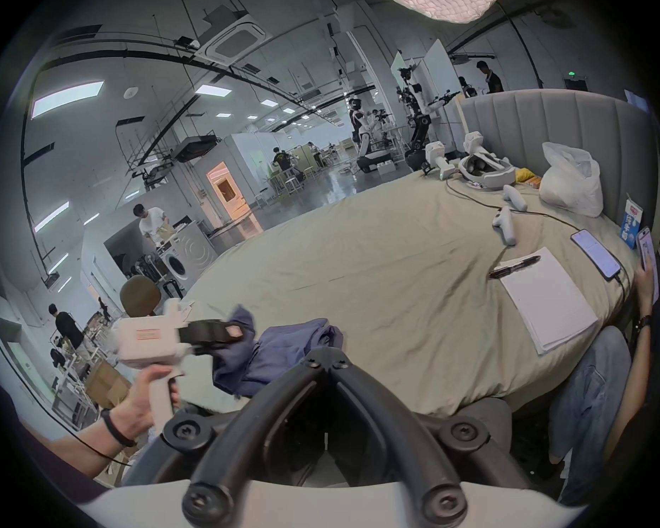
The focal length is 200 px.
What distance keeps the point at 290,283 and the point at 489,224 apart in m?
0.620

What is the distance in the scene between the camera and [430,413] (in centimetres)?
19.9

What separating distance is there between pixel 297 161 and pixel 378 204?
6517 millimetres

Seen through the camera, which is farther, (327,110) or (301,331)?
(327,110)

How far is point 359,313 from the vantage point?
41.1cm

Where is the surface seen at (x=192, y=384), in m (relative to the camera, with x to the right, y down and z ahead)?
(-0.374, 0.332, 0.402)

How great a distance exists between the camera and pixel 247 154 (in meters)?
6.106

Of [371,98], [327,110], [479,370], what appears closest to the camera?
[479,370]

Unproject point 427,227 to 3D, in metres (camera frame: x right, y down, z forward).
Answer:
(0.294, -0.110, 0.556)

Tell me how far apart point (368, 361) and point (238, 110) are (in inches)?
333.93

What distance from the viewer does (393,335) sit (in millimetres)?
332

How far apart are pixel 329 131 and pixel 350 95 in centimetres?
156.9

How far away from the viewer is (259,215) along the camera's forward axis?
5.179 metres

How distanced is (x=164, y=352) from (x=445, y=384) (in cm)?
39.9

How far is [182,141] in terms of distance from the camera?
4569mm

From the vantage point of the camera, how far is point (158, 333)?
21.5 centimetres

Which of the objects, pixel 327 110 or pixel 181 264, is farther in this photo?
pixel 327 110

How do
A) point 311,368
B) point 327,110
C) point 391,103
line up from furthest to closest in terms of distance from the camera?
1. point 327,110
2. point 391,103
3. point 311,368

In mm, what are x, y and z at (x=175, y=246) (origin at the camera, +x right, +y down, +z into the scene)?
(-2052, -229, 2165)

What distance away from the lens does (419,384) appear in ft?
0.789

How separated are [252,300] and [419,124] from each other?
2.817 metres

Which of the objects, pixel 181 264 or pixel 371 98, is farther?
pixel 371 98

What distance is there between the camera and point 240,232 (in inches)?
182.02
